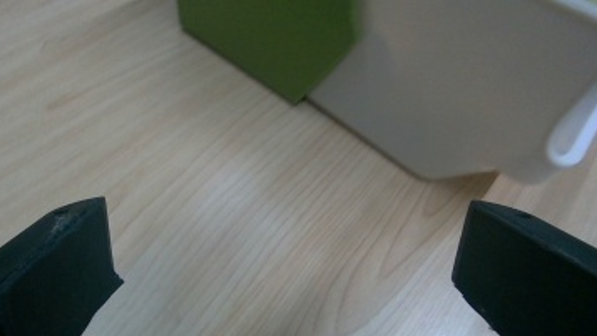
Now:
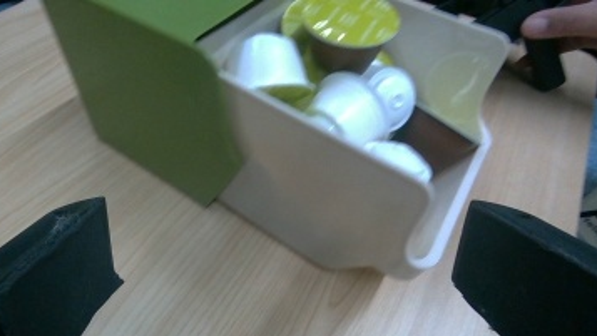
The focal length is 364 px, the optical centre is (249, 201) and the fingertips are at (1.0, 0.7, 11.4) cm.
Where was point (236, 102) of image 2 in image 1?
out of view
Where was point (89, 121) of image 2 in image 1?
[176, 10]
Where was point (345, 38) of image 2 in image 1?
out of view
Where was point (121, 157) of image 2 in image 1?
[205, 50]
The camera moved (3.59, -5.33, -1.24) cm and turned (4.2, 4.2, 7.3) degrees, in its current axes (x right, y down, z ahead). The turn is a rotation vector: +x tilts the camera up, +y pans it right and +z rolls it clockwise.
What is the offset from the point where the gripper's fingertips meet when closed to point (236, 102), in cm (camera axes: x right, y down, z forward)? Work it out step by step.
In image 1: out of view, so can't triangulate
Estimated depth ≈ 17.5 cm
Right of the camera = (x − centre x) × depth ÷ focal length = (236 − 249) × 17.5 ÷ 364 = -0.6 cm
Down from the camera = (y − centre y) × depth ÷ focal length = (102 − 201) × 17.5 ÷ 364 = -4.8 cm
From the fingertips = (right, down, depth) − fingertips = (-0.6, -4.8, 17.5) − (1.0, 0.7, 11.4) = (-1.6, -5.5, 6.1) cm
Is that point where the fingertips would close? no
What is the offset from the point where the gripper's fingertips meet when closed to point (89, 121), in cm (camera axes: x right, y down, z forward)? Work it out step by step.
In image 1: (176, 10)
Lens distortion: small
With the camera's turn undone = (176, 10) rotated by (-4.2, -4.2, -7.3) degrees = (129, 52)
Disparity in y = 52 − 121 = -69 px
Pixels from centre = 52 − 201 = -149 px
Depth = (focal length × move down − pixels from centre × move ahead) ÷ disparity = (364 × (-5.33) − (-149) × (-1.24)) ÷ (-69) = (-1940.12 − 184.76) ÷ (-69) = -2124.88 ÷ (-69) = 30.8 cm
Right of the camera = (x − centre x) × depth ÷ focal length = (89 − 249) × 30.8 ÷ 364 = -13.5 cm
Down from the camera = (y − centre y) × depth ÷ focal length = (121 − 201) × 30.8 ÷ 364 = -6.8 cm
From the fingertips = (right, down, depth) − fingertips = (-13.5, -6.8, 30.8) − (1.0, 0.7, 11.4) = (-14.5, -7.5, 19.4) cm
Is that point where the fingertips would close? no
